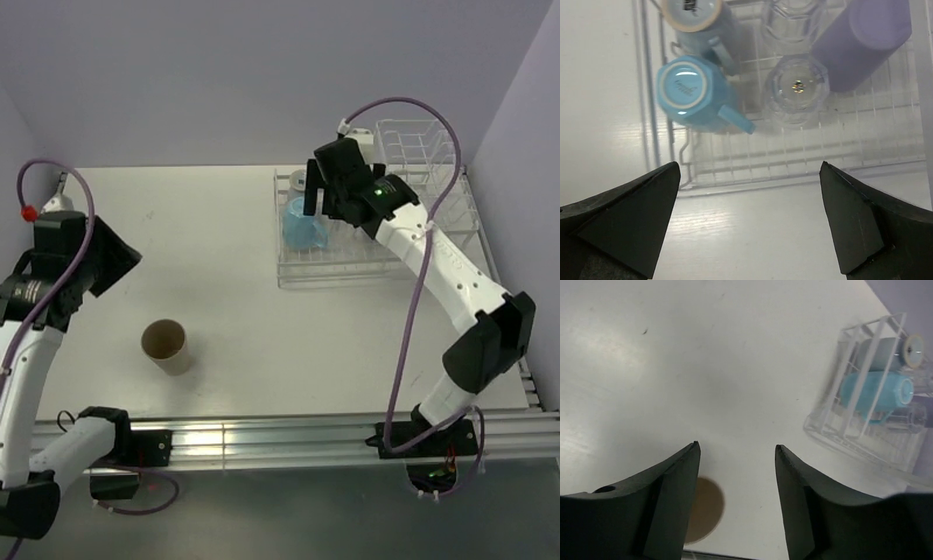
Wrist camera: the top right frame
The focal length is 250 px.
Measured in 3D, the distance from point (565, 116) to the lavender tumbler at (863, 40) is 45.6 centimetres.
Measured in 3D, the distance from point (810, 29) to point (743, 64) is 13.2 centimetres.
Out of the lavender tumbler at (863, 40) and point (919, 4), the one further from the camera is the lavender tumbler at (863, 40).
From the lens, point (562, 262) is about 6.7 centimetres away.
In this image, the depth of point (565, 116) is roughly 41.8 centimetres.
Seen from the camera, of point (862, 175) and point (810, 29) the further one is point (862, 175).
